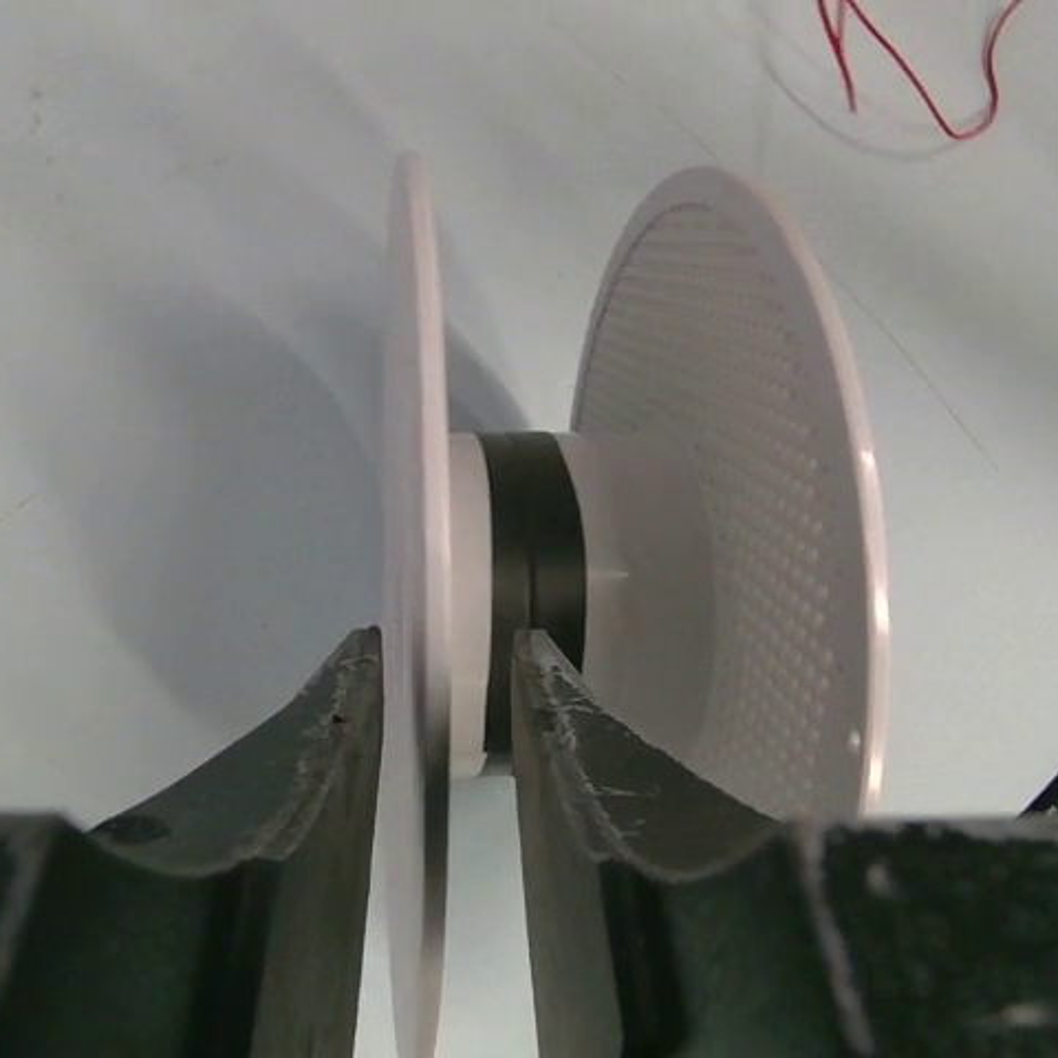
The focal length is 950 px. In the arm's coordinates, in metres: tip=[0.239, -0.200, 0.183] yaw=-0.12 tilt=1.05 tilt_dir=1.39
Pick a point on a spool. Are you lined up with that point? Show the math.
Spool: at (662, 534)
Going straight down, the gripper lands at: (448, 651)
Gap right in the image ≈ 0.049 m
Gap up in the image ≈ 0.026 m
Image right, in the arm's axes = (cos(yaw), sin(yaw)) = (cos(-0.12), sin(-0.12)) = (0.993, -0.120)
Image up, in the arm's axes = (-sin(yaw), cos(yaw)) = (0.120, 0.993)
Move = gap right × image right + gap up × image up = 0.049 × (0.993, -0.120) + 0.026 × (0.120, 0.993) = (0.052, 0.020) m
New position = tip + move = (0.239, -0.200) + (0.052, 0.020) = (0.291, -0.180) m
Distance to move = √(0.052² + 0.020²) = 0.056 m
Lined up (within 0.02 m)? 0.056 ≥ 0.02, so no
